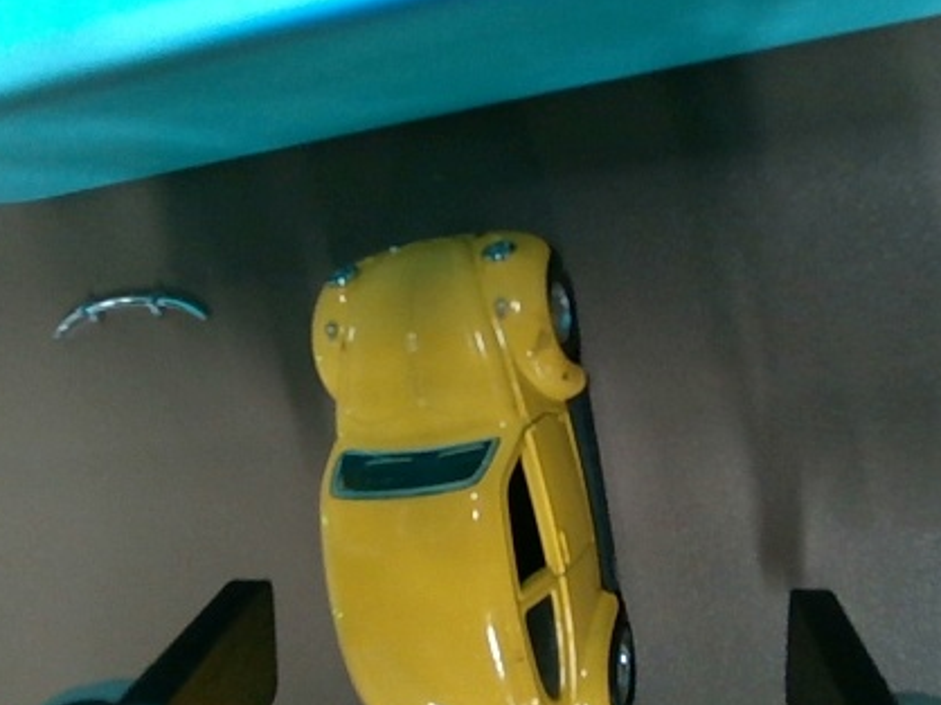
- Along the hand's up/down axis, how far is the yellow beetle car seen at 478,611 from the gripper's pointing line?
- 0.6 inches up
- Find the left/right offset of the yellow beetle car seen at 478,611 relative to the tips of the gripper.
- 0.3 inches to the left
